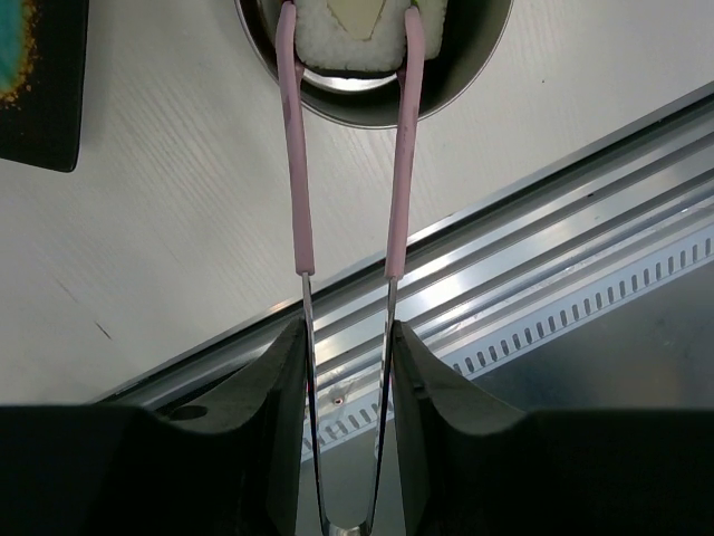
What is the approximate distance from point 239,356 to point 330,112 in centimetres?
19.6

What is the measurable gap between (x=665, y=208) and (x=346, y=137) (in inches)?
10.22

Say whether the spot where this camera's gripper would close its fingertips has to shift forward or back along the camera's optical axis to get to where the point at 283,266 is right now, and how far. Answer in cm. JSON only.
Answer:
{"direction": "forward", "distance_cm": 13.9}

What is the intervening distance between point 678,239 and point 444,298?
0.203m

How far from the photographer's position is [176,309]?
0.943 ft

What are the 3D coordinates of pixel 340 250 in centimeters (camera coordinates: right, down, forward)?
(-1.2, -1.4, 29.2)

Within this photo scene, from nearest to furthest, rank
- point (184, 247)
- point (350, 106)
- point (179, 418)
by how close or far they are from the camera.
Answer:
1. point (179, 418)
2. point (350, 106)
3. point (184, 247)

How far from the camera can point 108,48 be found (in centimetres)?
21.2

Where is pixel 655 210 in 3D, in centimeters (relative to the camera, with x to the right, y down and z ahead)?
(23.0, -4.8, 33.3)

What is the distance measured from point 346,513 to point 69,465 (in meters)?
0.457

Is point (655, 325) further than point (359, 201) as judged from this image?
Yes

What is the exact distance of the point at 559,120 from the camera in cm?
28.1

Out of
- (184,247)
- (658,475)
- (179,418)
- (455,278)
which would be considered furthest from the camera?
(455,278)

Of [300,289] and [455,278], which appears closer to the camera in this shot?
[300,289]

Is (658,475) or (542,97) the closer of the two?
(658,475)

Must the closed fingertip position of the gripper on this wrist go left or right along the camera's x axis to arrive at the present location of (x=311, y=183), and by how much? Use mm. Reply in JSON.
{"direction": "left", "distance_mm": 27}

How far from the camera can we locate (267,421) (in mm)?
78

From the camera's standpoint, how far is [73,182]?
23.7 cm

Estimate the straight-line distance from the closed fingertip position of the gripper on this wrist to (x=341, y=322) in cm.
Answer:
17.3

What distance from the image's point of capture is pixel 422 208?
0.290 metres

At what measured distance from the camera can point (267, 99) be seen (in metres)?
0.238

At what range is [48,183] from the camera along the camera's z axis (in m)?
0.235

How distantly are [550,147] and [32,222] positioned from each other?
0.321 meters

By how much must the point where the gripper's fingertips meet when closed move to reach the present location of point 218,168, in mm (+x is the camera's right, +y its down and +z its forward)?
(-79, -79, 101)

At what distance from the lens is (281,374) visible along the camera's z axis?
0.308ft

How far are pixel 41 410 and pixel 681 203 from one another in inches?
16.33

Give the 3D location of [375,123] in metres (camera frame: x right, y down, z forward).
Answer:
(0.008, -0.067, 0.195)
